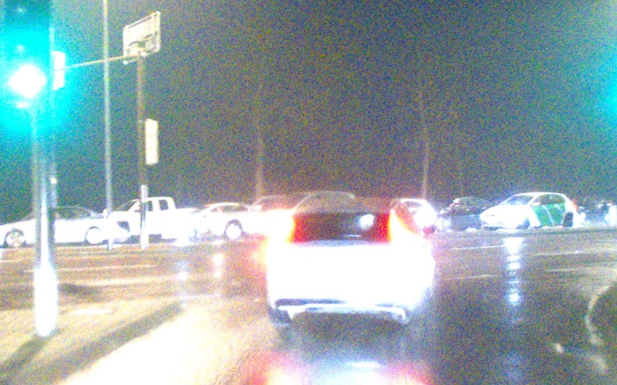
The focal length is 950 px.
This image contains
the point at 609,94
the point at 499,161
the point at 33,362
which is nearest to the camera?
the point at 33,362

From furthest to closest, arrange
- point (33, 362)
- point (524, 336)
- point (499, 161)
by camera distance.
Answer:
point (499, 161)
point (524, 336)
point (33, 362)

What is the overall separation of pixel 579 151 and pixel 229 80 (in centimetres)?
3389

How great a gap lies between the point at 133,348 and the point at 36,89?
2.67 metres

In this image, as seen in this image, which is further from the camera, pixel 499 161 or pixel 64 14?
pixel 499 161

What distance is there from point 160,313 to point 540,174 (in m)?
60.2

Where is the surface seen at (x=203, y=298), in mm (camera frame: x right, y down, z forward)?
(-1588, 1535, 14357)

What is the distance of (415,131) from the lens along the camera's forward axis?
175 feet

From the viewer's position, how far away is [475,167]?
214 ft

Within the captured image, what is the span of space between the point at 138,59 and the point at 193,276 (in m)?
10.0

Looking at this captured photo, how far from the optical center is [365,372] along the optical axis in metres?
8.48

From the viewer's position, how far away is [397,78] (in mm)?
52698

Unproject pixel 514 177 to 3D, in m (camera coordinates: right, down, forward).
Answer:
(15.01, -1.04, 70.83)

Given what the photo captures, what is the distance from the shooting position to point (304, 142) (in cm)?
6265

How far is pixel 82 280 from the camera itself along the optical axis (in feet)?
58.6

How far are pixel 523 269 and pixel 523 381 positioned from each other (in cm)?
1086

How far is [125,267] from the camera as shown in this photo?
20.6 meters

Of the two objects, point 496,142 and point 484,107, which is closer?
point 484,107

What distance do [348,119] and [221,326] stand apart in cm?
4997

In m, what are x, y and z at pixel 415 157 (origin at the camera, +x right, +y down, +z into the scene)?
(5.92, -1.88, 53.62)

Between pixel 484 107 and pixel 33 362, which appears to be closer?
pixel 33 362

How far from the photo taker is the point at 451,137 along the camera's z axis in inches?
2084

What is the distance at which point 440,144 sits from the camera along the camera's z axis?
54068mm
